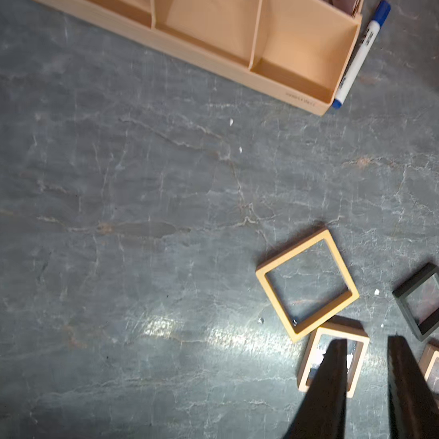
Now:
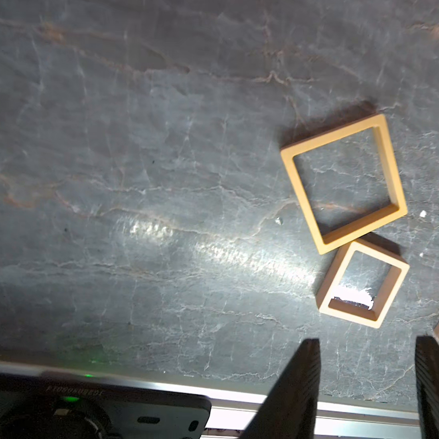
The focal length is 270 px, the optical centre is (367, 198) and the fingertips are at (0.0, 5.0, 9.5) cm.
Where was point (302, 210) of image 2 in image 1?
[276, 310]
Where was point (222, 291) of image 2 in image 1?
[221, 385]
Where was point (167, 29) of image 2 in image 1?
[175, 208]
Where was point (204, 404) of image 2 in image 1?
out of view
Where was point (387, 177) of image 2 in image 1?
[340, 271]
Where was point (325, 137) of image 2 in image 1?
[288, 253]
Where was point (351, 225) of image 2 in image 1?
[317, 314]
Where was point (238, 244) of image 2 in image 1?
[230, 345]
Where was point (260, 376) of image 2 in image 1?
out of view
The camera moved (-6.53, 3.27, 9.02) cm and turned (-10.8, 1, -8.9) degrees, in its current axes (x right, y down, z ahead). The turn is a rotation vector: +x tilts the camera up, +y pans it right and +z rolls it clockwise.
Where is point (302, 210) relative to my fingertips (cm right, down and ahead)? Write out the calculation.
Match in image 1: (276, 310)
Lens distortion: small
Corrected for the turn = (276, 310) rotated by (10.8, -1, 8.9) degrees = (264, 240)
Disparity in x = 264 - 302 = -38 px
Pixels from centre = 264 - 367 = -103 px
Depth = (focal length * move right - pixels from centre * move ahead) / disparity = (270 * (-6.53) - (-103) * 9.02) / (-38) = (-1763.1 - (-929.06)) / (-38) = -834.04 / (-38) = 21.9 cm
Right of the camera = (x - centre x) * depth / focal length = (302 - 367) * 21.9 / 270 = -5.3 cm
Down from the camera = (y - centre y) * depth / focal length = (210 - 198) * 21.9 / 270 = 1.0 cm
From the fingertips = (right, down, depth) - fingertips = (-5.3, 1.0, 21.9) - (0.0, 5.0, 9.5) = (-5.3, -4.0, 12.4) cm
Between the fingers? no
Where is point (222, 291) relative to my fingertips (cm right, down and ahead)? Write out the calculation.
Match in image 1: (221, 385)
Lens distortion: small
Corrected for the turn = (221, 385) rotated by (10.8, -1, 8.9) degrees = (208, 297)
Disparity in x = 208 - 222 = -14 px
Pixels from centre = 208 - 367 = -159 px
Depth = (focal length * move right - pixels from centre * move ahead) / disparity = (270 * (-6.53) - (-159) * 9.02) / (-14) = (-1763.1 - (-1434.18)) / (-14) = -328.92 / (-14) = 23.5 cm
Right of the camera ~ -12.6 cm
Down from the camera ~ 7.6 cm
From the fingertips = (right, down, depth) - fingertips = (-12.6, 7.6, 23.5) - (0.0, 5.0, 9.5) = (-12.6, 2.6, 14.0) cm
Between the fingers? no
